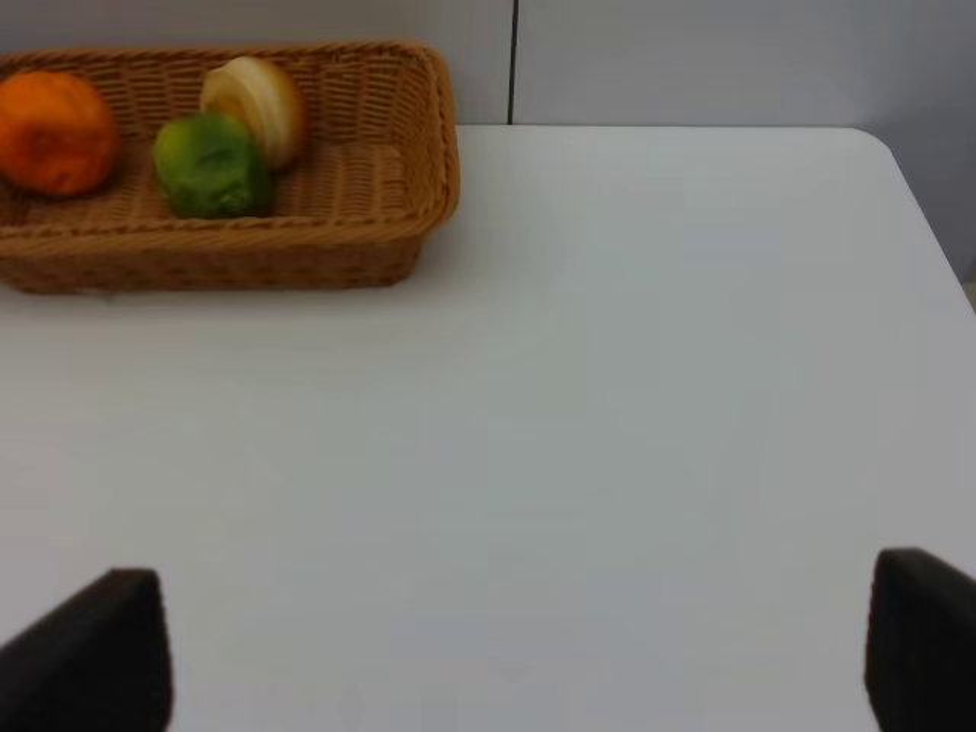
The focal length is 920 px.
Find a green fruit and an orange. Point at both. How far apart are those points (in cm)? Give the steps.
Green fruit: at (211, 168), depth ≈ 52.3 cm
Orange: at (58, 130), depth ≈ 53.8 cm
Offset in the image plane ≈ 9.5 cm
Depth offset = 53.8 - 52.3 = 1.5 cm
Distance = √(offset in the image plane² + depth offset²) = √(9.5² + 1.5²) = 9.6 cm
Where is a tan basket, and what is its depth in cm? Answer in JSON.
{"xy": [374, 183], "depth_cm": 61.3}
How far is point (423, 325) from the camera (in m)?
0.536
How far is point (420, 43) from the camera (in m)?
0.626
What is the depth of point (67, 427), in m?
0.479
